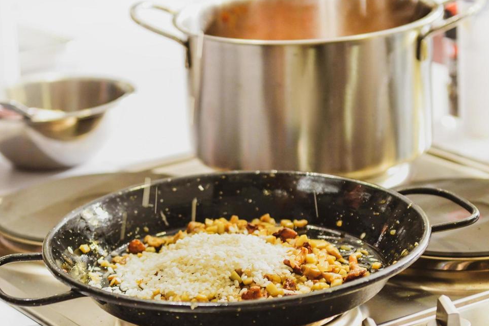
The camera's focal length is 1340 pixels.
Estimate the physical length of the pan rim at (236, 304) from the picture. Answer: About 0.9 ft
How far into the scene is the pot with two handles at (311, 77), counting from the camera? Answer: About 4.2 ft
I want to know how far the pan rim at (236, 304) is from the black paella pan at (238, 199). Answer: About 0.9 ft
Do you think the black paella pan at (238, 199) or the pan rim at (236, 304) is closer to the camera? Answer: The pan rim
